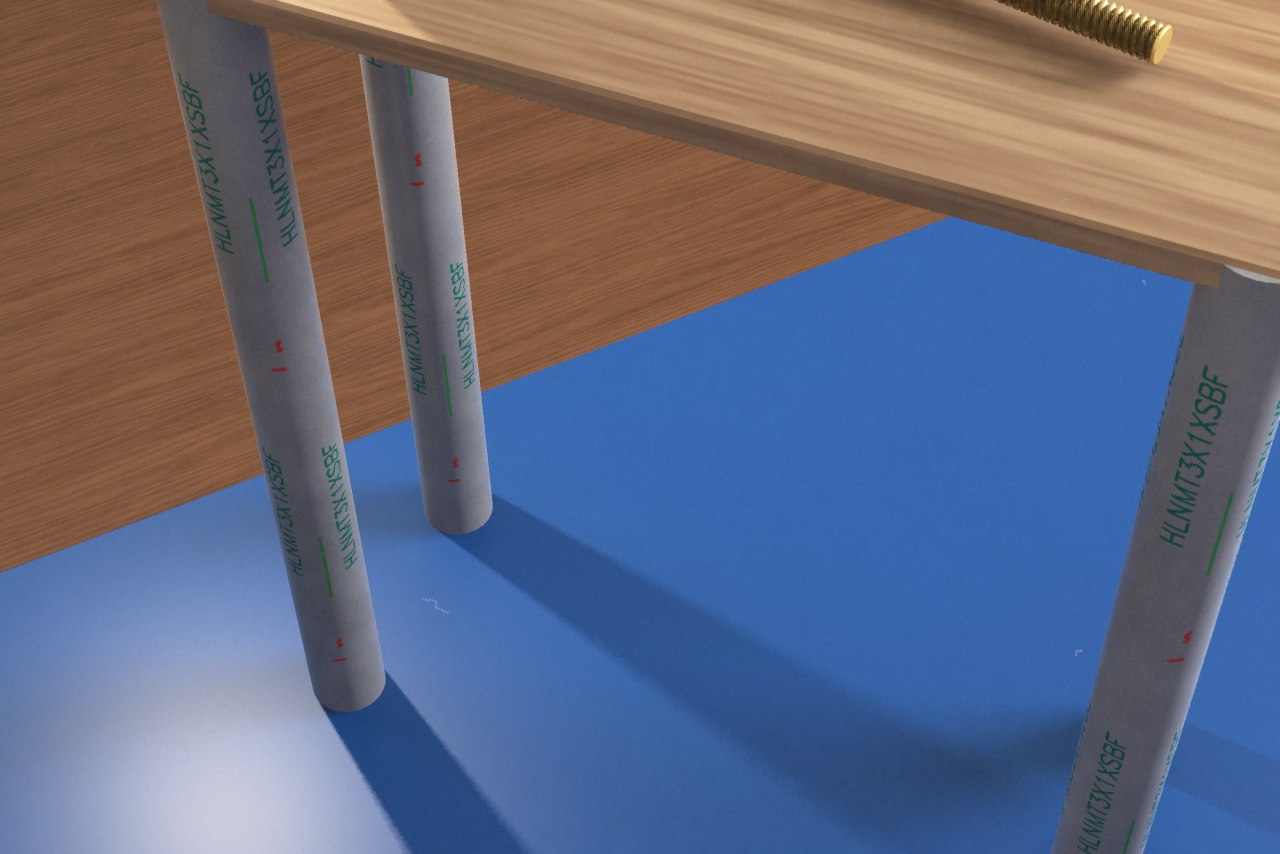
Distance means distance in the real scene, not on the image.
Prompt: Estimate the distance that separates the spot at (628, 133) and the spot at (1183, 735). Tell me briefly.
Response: Roughly 154.2 cm in a straight line.

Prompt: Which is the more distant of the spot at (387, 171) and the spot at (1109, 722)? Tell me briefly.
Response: the spot at (387, 171)

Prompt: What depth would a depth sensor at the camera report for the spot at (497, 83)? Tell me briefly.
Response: That's 40.9 cm.

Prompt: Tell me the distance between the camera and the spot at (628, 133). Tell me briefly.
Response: 209.2 cm or so.

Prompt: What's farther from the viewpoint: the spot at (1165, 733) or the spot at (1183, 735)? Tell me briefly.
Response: The spot at (1183, 735), it's more distant.

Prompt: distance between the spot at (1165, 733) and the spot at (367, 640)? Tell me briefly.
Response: ~23.0 cm

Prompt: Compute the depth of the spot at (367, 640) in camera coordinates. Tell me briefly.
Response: Somewhere near 59.7 cm.

